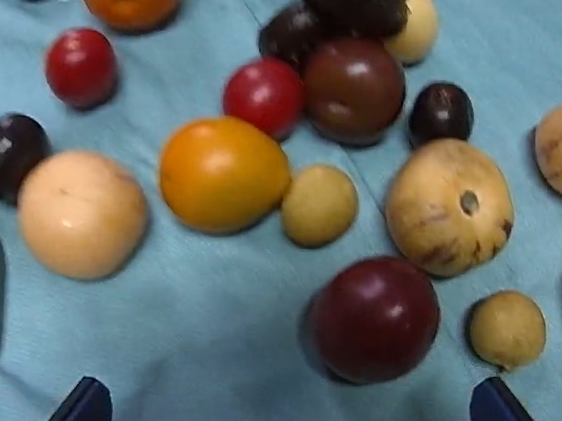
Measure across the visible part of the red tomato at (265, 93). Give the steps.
Physical size ≈ 2.8 cm
Edge pixels: (232, 76), (302, 112)
Apparent size = √((302 − 232)² + (112 − 76)²) = 79 px
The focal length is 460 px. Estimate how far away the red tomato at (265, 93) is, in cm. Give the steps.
Depth = focal length × physical size / apparent size = 460 × 2.8 / 79 = 16.3 cm
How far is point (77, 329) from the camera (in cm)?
14.2
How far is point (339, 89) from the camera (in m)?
0.150
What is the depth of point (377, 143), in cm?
17.5
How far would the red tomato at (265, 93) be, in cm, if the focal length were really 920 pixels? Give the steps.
Depth = focal length × physical size / apparent size = 920 × 2.8 / 79 = 32.6 cm
